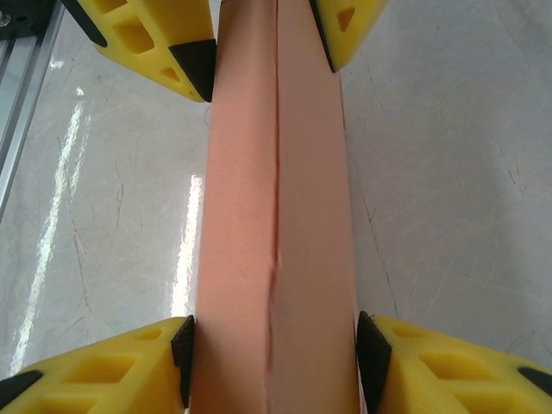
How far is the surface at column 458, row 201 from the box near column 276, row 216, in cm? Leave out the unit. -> 14.4
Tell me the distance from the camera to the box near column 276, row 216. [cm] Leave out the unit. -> 8.5
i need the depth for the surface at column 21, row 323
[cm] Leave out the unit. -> 21.2
